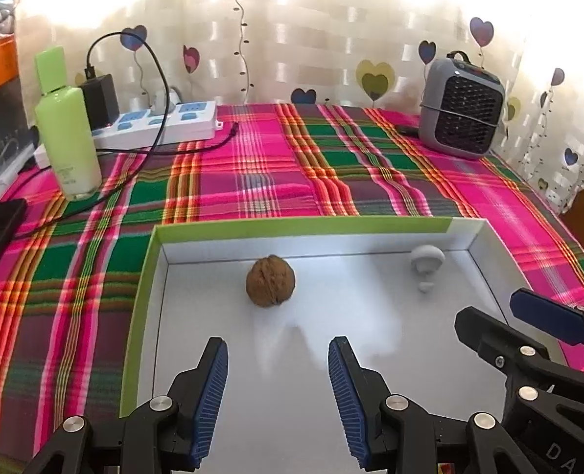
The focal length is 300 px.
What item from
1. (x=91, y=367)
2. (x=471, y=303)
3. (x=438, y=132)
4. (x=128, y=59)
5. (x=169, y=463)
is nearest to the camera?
(x=169, y=463)

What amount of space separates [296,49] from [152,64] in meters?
0.229

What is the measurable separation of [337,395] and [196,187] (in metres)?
0.212

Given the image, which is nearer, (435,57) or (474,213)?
(474,213)

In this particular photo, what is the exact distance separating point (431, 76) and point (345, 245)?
0.277 m

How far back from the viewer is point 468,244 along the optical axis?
8.60 inches

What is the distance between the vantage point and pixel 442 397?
0.449 ft

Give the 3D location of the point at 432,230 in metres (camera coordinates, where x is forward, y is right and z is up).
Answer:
(0.203, 0.102, 0.007)

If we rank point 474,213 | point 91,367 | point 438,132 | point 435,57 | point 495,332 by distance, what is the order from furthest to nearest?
point 435,57, point 438,132, point 474,213, point 91,367, point 495,332

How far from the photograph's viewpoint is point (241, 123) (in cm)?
37.1

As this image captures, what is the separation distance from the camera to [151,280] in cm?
15.3

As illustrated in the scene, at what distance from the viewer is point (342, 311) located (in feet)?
0.575

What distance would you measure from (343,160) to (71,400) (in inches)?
12.42

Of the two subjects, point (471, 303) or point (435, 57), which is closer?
point (471, 303)

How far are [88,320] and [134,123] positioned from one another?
259mm

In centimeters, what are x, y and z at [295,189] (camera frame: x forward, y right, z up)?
(26.2, 0.3, 4.2)

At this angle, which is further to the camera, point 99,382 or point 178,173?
point 178,173

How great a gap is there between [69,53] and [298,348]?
0.535 metres

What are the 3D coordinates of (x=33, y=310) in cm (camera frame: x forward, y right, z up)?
(15.2, -18.4, -4.7)

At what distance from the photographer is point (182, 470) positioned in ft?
0.183

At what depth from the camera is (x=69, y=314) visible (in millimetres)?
155

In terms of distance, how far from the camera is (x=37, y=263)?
18.0 cm

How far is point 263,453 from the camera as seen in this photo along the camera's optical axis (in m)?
0.113
